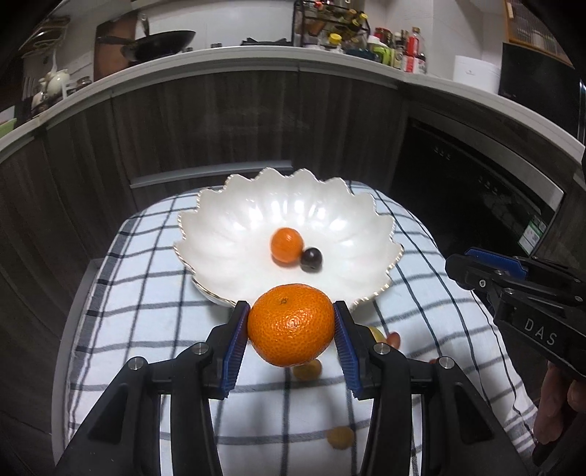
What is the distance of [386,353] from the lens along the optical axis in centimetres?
6.8

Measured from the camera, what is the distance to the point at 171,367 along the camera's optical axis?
66 mm

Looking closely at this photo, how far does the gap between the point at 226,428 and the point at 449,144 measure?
0.771 metres

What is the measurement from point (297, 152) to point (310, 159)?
2.21 inches

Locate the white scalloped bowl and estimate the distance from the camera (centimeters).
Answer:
(227, 227), 33.4 centimeters

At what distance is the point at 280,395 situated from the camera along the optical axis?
18.1cm

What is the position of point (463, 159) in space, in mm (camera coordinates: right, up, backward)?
(474, 246, -442)

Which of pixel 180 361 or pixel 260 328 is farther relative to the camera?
pixel 260 328

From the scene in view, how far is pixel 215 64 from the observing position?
0.450m

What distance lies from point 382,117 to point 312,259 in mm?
678

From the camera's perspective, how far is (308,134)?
2.184ft

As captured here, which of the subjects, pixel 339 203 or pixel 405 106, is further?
pixel 405 106

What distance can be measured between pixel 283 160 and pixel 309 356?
0.712 meters

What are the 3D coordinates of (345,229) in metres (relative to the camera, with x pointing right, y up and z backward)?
(0.087, 0.032, -0.347)

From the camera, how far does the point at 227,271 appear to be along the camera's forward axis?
0.283 metres

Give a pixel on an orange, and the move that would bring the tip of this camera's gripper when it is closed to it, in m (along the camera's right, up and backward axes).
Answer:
[291,324], offset (0.001, 0.001, 0.034)

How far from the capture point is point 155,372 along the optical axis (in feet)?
0.202

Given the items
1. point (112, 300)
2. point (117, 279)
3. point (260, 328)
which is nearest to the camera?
point (260, 328)

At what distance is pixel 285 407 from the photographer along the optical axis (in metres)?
0.172
